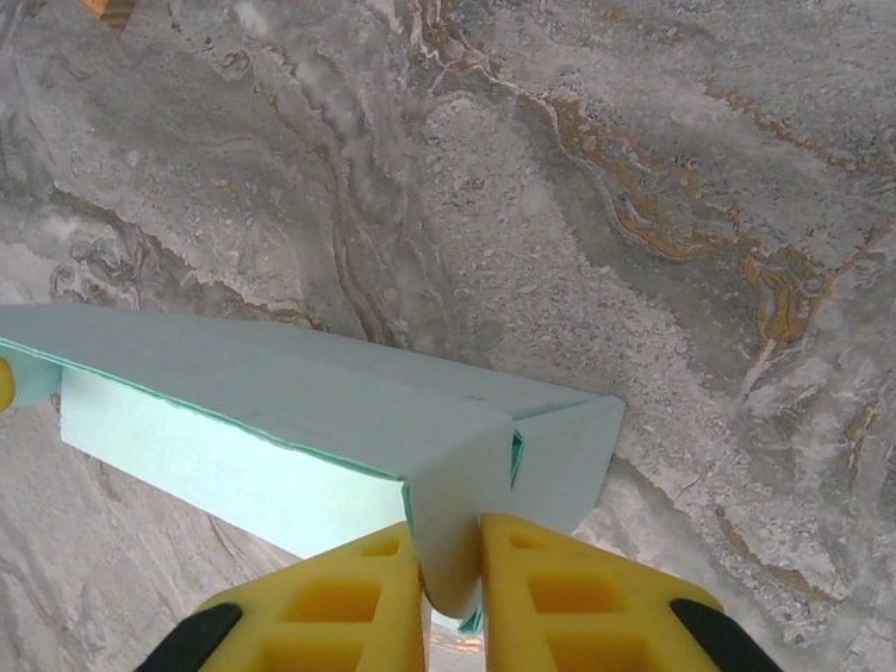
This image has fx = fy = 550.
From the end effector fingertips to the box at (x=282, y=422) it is 0.036 m.
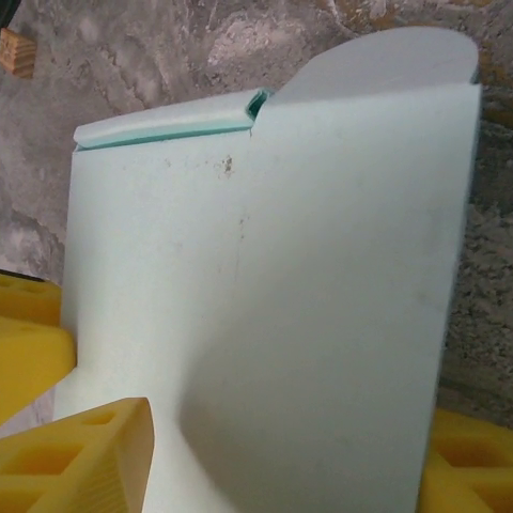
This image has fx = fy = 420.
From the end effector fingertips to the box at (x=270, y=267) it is 0.038 m.
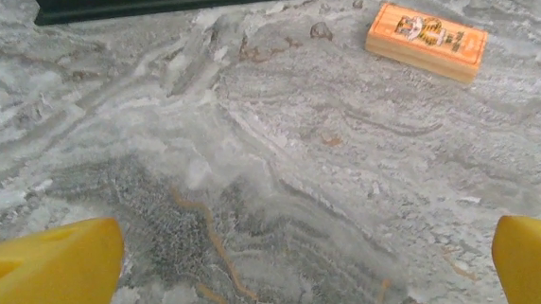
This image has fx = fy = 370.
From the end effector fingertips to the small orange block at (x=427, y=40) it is 0.143 m.
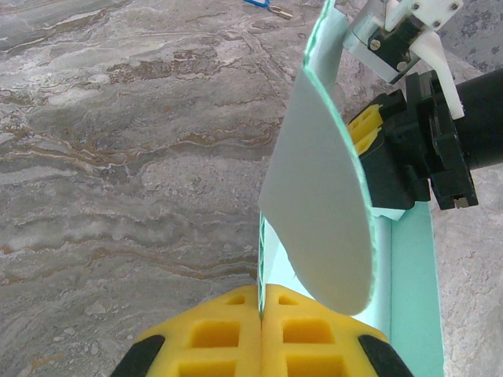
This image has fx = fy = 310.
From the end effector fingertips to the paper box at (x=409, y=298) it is 0.171 m.
